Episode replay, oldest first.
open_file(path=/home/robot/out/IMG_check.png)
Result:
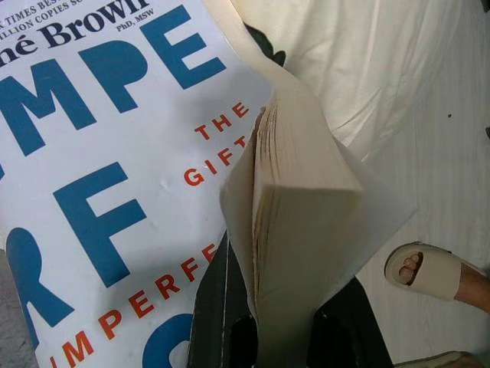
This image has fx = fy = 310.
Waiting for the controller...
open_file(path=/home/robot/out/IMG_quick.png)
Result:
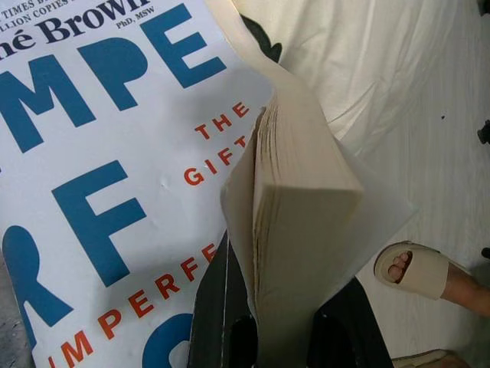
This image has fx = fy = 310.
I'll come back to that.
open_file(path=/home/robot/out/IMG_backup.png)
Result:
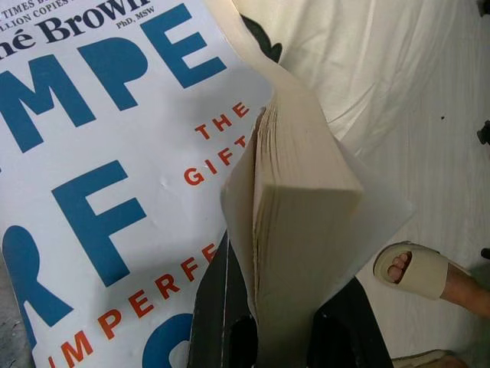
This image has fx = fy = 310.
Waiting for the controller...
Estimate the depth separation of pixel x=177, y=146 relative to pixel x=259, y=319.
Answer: approx. 6.0 cm
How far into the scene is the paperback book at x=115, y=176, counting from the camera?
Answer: approx. 11.4 cm
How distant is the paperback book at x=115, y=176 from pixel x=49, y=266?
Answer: approx. 3.7 cm
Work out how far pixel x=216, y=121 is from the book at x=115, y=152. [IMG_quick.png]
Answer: approx. 4.1 cm
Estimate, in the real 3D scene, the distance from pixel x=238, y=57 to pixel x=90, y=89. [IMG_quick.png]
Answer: approx. 6.6 cm
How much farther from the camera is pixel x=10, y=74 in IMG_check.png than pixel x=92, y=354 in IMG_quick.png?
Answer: 3.3 cm
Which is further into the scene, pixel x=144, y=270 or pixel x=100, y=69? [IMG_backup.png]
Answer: pixel x=100, y=69
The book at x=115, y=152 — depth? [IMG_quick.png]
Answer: approx. 11.7 cm
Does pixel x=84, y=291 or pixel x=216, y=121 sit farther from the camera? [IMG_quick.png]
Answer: pixel x=216, y=121
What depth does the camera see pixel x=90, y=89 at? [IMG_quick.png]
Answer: approx. 12.6 cm
